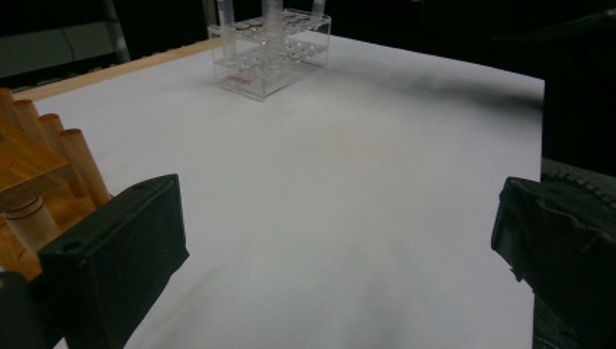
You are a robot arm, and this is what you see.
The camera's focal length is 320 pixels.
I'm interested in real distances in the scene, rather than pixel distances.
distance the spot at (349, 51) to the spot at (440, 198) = 15 inches.
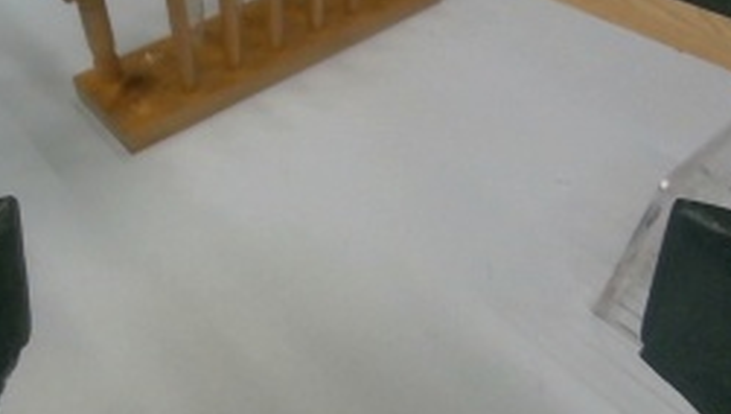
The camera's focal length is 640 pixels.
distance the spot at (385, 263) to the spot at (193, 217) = 4 inches.
